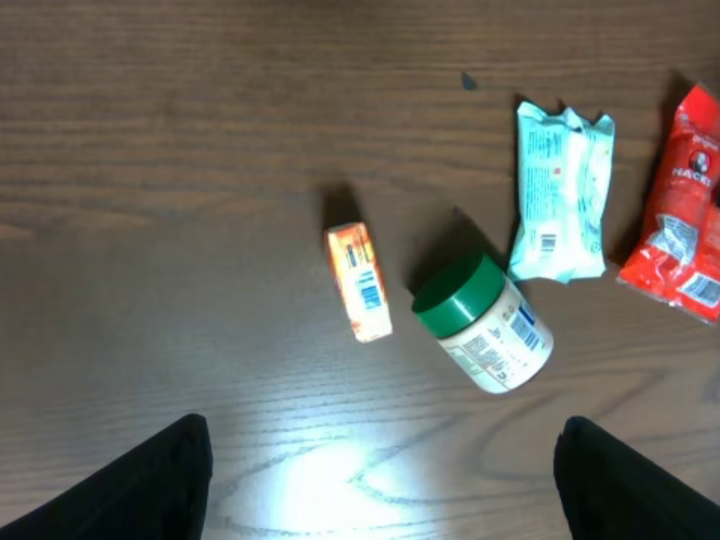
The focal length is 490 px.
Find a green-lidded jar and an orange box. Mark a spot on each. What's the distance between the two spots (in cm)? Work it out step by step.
Green-lidded jar: at (471, 308), depth ≈ 31.3 cm
Orange box: at (354, 264), depth ≈ 30.8 cm
Gap across the image ≈ 8.0 cm
Depth gap = 31.3 − 30.8 = 0.5 cm
Total distance = √(gap across the image² + depth gap²) = √(8.0² + 0.5²) = 8.0 cm
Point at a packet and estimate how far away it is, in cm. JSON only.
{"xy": [678, 269], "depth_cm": 37.9}
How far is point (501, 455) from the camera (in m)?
0.404
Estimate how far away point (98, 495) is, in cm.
6.4
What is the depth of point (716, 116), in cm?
38.9
